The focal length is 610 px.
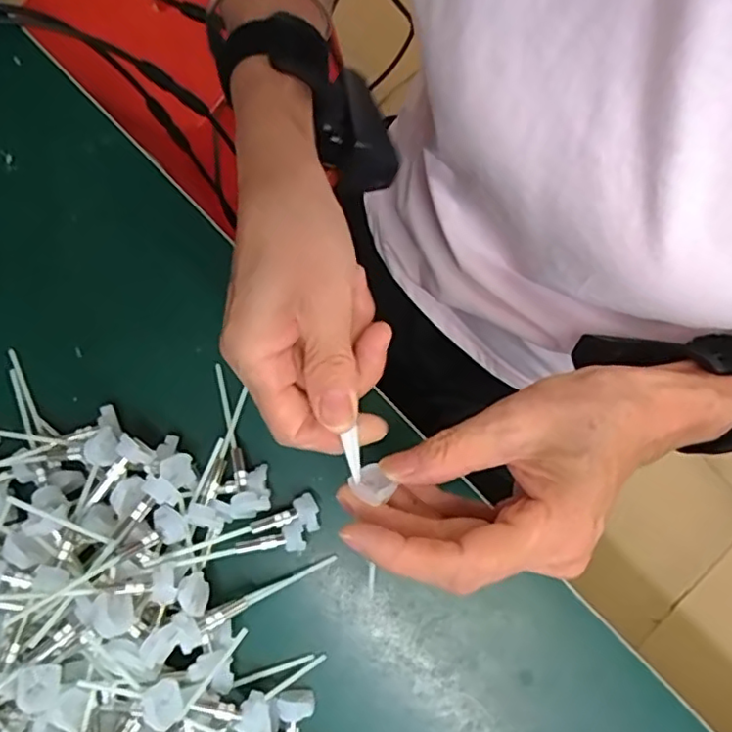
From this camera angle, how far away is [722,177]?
8.64 inches

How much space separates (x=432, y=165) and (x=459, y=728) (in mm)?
308

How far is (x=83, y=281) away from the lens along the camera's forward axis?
361 mm

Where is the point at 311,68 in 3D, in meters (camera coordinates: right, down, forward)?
(-0.025, -0.136, 0.279)

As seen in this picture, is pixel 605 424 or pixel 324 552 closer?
pixel 605 424

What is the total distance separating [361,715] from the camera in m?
0.317

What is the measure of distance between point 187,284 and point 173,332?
3.0 cm

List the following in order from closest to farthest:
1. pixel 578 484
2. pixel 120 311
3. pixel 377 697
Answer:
pixel 578 484 → pixel 377 697 → pixel 120 311

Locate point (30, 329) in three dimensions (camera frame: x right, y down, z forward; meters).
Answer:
(-0.194, -0.021, 0.356)

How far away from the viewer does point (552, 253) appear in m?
0.304

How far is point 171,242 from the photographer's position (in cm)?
36.4

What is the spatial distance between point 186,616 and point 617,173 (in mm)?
271

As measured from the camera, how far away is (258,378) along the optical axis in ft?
0.814

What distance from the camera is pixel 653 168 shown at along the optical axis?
23.2 centimetres

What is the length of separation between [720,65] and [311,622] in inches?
11.84

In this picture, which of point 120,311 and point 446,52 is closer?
point 446,52

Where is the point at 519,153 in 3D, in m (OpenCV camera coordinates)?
(0.069, -0.096, 0.276)

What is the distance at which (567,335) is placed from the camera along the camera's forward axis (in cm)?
37.9

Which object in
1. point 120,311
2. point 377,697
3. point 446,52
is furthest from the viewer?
point 120,311

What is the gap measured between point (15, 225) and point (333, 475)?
0.794 ft

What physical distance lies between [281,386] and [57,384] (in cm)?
16.8

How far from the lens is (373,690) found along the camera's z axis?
0.319 meters
